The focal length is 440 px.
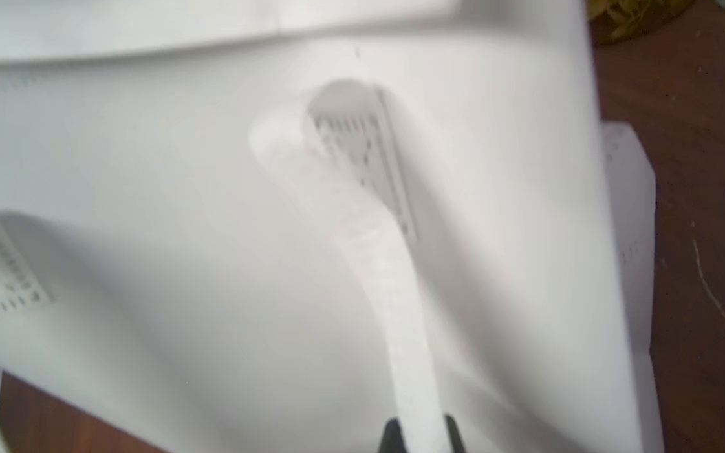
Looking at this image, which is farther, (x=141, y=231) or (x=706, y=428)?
(x=706, y=428)

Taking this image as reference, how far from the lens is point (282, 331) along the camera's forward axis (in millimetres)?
121

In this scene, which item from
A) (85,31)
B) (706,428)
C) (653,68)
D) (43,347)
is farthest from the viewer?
(653,68)

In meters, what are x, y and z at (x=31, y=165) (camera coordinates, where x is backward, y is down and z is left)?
(-0.100, -0.013, 0.071)

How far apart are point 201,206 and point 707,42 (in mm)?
349

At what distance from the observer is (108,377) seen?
5.39 inches

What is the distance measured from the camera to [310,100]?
2.77 inches

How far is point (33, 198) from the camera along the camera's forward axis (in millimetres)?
104

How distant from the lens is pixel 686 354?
7.71 inches

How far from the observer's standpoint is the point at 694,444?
178 millimetres

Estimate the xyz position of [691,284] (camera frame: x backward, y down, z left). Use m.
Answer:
(-0.209, 0.027, -0.168)

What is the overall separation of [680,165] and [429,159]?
244mm

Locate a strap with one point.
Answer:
(388,277)

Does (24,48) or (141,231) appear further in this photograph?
(141,231)

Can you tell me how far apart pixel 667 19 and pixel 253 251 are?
0.356 m

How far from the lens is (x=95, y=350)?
13.1 centimetres

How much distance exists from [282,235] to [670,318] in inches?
8.07

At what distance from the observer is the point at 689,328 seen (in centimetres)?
20.0
